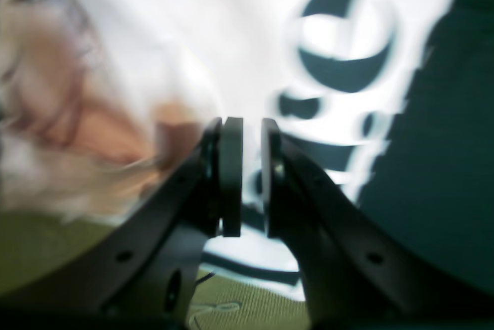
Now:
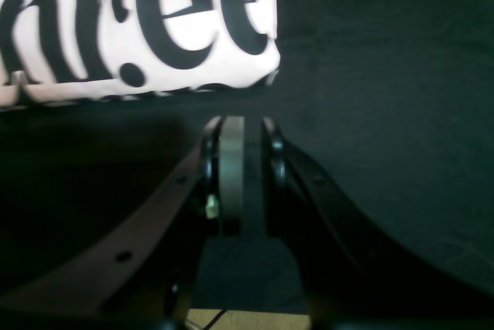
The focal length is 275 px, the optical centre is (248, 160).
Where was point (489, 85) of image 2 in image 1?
out of view
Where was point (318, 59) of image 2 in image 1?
[473, 44]
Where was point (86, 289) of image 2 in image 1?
on the gripper
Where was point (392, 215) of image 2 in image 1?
[473, 225]
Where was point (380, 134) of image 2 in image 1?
out of view
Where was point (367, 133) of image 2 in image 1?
[486, 138]
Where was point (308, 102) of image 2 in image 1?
[443, 88]
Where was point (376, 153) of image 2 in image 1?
[486, 160]
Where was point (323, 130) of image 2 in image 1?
[445, 122]
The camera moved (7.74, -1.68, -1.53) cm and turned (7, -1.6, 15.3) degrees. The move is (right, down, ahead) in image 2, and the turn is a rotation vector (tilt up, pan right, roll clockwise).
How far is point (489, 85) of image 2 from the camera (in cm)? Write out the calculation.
Same point in image 1: out of view, so can't triangulate
Depth ≈ 20.2 cm
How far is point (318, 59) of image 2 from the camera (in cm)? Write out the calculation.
Same point in image 1: (473, 44)
Lens distortion: small
With the camera's turn undone = (473, 44) rotated by (-7, 1.6, -15.3) degrees = (440, 26)
Shift in x = 440 − 318 = 122 px
Pixels from centre = 440 − 248 = 192 px
Depth = (focal length × move right − pixels from centre × move ahead) / shift = (275 × 7.74 − 192 × (-1.53)) / 122 = (2128.5 − (-293.76)) / 122 = 2422.26 / 122 = 19.9 cm
